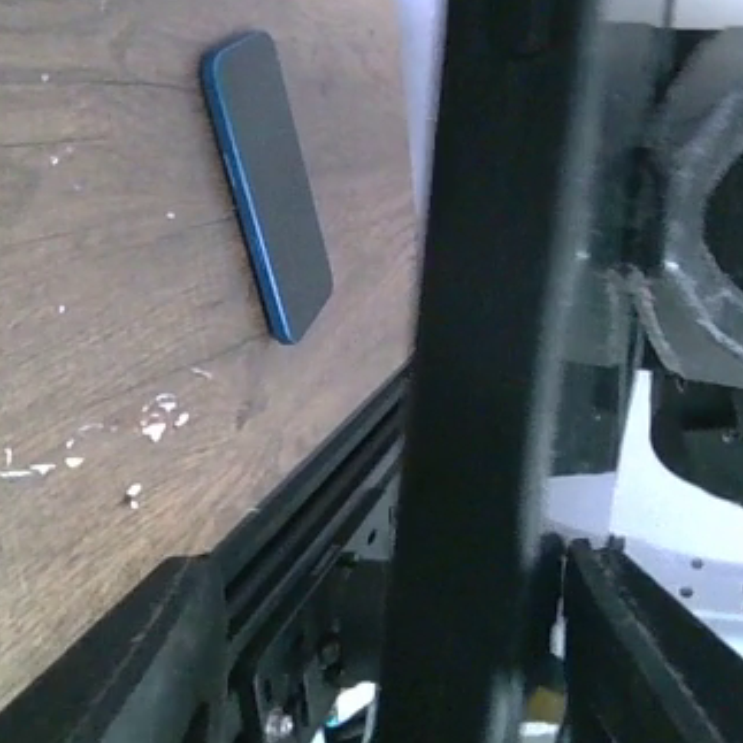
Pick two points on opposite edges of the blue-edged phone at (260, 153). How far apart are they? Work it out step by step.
True span ≈ 14.8 cm
Opposite edges: (232, 39), (305, 331)
Span in the image = sqrt((305 - 232)^2 + (331 - 39)^2) = 301 px
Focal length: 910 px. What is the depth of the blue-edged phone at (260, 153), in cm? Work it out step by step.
Depth = focal length * true span / span in the image = 910 * 14.8 / 301 = 44.7 cm
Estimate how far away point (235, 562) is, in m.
0.398
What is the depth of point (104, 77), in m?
0.329
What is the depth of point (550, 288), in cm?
6.8
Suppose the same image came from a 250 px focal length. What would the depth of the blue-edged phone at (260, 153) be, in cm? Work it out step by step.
Depth = focal length * true span / span in the image = 250 * 14.8 / 301 = 12.3 cm
